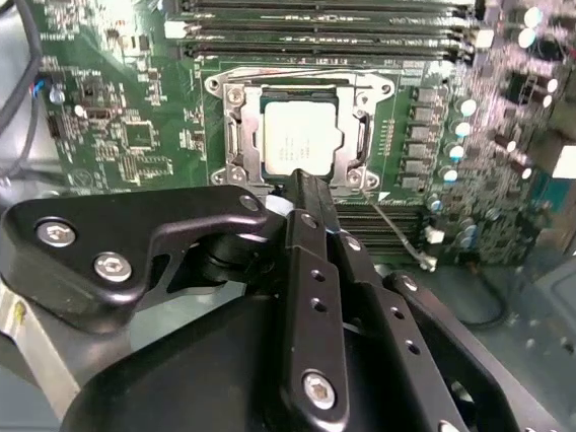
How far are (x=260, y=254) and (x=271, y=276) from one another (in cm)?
1.1

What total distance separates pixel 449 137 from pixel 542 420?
181mm

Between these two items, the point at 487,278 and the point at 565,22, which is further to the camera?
the point at 487,278

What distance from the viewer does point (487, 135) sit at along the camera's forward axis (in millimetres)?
237

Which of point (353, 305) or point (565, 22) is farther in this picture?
point (565, 22)

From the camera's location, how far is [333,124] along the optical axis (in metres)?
0.22

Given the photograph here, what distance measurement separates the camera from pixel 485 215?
0.26 m

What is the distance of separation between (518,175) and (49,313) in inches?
10.28

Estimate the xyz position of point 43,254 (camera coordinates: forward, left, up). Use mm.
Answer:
(65, 41, -6)

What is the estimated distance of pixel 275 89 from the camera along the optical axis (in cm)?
21.6

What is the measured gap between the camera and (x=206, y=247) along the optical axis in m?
0.11

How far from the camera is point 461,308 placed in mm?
247

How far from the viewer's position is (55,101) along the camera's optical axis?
21.9 centimetres

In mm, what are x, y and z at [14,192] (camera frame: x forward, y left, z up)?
(266, 186, 16)

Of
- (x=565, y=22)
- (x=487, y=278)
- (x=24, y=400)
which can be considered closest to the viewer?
(x=24, y=400)

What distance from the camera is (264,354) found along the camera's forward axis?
0.07m

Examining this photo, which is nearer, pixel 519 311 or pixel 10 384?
pixel 10 384

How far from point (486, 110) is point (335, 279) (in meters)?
0.18

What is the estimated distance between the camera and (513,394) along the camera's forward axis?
0.285 ft

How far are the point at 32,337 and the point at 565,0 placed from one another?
26.0 centimetres

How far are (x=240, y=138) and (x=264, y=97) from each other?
0.086 feet

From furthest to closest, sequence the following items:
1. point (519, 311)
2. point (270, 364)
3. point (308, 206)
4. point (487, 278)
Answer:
1. point (487, 278)
2. point (519, 311)
3. point (308, 206)
4. point (270, 364)

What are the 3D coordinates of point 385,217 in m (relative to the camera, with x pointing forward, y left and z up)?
(0.258, -0.062, -0.001)
